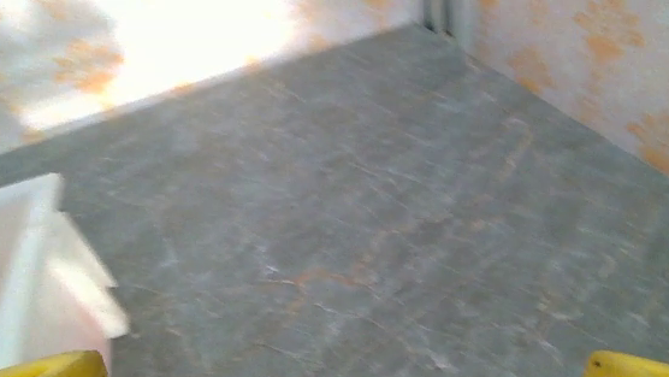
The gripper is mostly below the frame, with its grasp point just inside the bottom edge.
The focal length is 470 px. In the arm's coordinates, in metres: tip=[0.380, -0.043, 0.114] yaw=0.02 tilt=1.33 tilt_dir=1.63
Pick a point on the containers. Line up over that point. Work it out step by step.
Containers: pixel (13, 263)
Spot straight below the gripper: below the image
Offset right in the image ~ -0.123 m
Offset up in the image ~ 0.063 m
Image right, in the arm's axes = (cos(yaw), sin(yaw)) = (cos(0.02), sin(0.02)) = (1.000, 0.020)
Image up, in the arm's axes = (-sin(yaw), cos(yaw)) = (-0.020, 1.000)
Move = offset right * image right + offset up * image up = -0.123 * (1.000, 0.020) + 0.063 * (-0.020, 1.000) = (-0.124, 0.061) m
Goal = tip + move = (0.380, -0.043) + (-0.124, 0.061) = (0.256, 0.018) m
Distance to move = sqrt((-0.124)**2 + 0.061**2) = 0.138 m
Lined up before the move (within 0.02 m)? 0.138 >= 0.02, so no
